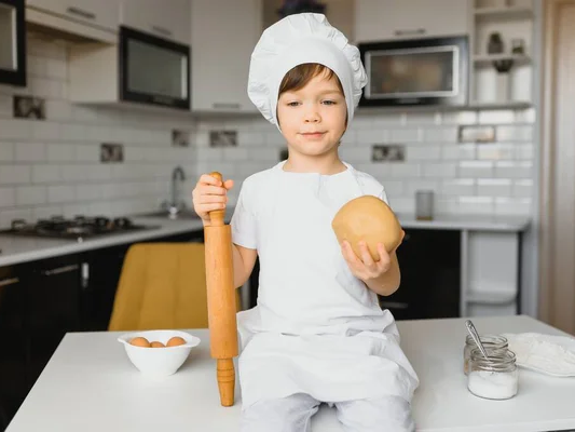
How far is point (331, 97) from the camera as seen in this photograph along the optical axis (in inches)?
47.9

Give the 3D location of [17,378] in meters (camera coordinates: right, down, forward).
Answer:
(-0.98, 0.59, 2.46)

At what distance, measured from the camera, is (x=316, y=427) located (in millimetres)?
1071

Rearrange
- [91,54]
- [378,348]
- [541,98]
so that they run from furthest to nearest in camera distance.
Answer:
[541,98], [91,54], [378,348]

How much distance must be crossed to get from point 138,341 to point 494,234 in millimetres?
3193

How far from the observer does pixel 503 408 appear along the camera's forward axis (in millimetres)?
1151

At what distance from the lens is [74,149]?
3.53m

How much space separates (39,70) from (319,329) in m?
2.58

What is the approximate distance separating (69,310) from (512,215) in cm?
277

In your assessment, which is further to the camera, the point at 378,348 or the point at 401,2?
the point at 401,2

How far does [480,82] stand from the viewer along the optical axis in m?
4.24

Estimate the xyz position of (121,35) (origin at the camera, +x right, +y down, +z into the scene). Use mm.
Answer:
(-826, -899, 3383)

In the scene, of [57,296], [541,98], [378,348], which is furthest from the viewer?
[541,98]

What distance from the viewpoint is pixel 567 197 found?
4.18 m

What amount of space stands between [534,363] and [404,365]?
359mm

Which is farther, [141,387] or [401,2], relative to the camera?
[401,2]

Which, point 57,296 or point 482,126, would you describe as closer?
point 57,296

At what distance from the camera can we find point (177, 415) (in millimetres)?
1113

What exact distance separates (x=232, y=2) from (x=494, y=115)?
1770mm

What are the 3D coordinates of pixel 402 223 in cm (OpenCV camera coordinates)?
(66, 4, 391)

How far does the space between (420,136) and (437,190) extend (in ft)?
1.19

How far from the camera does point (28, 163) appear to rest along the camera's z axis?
10.5 feet

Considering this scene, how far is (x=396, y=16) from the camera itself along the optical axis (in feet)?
13.2
